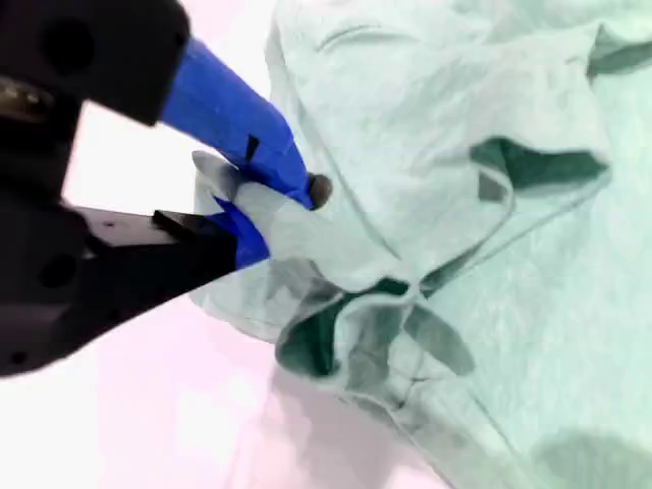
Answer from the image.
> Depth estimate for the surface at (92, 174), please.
around 8.7 inches
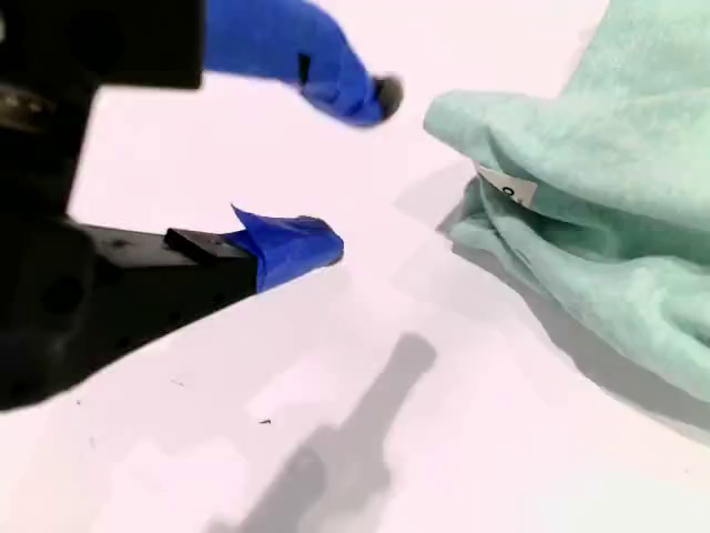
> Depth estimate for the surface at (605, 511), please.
around 3.9 inches
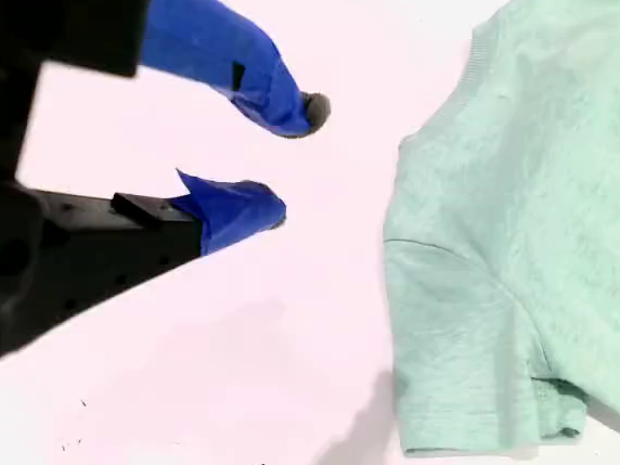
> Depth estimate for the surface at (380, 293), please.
around 7.3 inches
